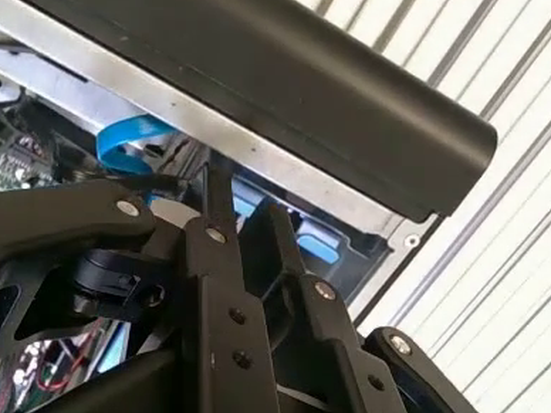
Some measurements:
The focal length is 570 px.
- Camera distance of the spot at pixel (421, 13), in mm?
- Around 329 mm.
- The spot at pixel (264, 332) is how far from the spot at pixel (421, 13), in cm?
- Around 28.1 cm.
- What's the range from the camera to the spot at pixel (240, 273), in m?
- Around 0.111 m.
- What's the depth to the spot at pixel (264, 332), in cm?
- Around 9.2 cm.
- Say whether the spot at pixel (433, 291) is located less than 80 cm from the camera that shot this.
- Yes.
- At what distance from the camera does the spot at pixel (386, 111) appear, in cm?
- Around 17.7 cm.
